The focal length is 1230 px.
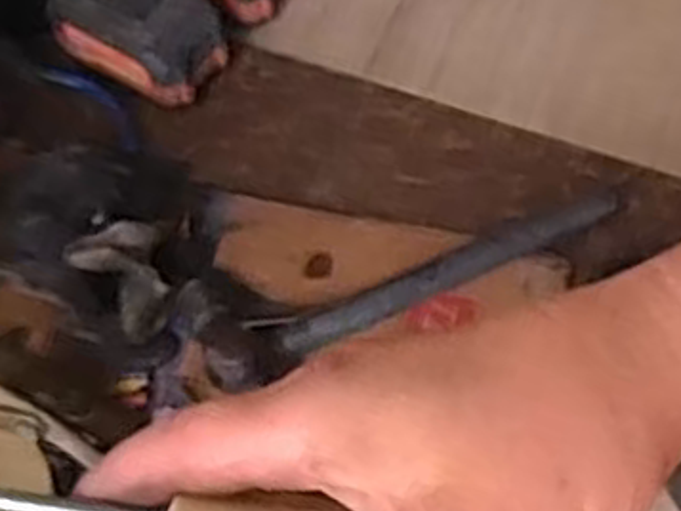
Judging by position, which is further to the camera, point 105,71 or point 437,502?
point 105,71

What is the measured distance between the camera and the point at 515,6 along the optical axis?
3.549ft

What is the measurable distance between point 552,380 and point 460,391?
19 millimetres

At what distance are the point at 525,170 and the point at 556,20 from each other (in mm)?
175

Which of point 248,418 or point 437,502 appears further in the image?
point 248,418

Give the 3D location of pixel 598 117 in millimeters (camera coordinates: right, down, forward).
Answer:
(212, -112, 1017)

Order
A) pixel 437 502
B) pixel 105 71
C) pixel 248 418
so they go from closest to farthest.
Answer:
pixel 437 502, pixel 248 418, pixel 105 71

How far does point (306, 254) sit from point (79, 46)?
0.848 feet

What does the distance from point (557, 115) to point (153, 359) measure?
383mm

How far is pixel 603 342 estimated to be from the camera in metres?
0.26

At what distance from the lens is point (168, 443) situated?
28.5 centimetres

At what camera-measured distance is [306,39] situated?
105.2 centimetres

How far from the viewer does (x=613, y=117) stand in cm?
101.9

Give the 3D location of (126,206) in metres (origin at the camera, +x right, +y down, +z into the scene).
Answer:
(-0.153, -0.033, 0.910)

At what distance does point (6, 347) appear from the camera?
0.89 meters

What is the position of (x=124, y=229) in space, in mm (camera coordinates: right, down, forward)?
(-149, -16, 877)

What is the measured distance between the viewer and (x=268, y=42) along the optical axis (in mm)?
1055

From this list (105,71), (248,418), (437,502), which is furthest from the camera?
(105,71)

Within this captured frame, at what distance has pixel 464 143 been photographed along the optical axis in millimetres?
995

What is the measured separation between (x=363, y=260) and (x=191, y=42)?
8.63 inches

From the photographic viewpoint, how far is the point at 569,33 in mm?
1075

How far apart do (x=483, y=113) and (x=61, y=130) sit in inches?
13.44
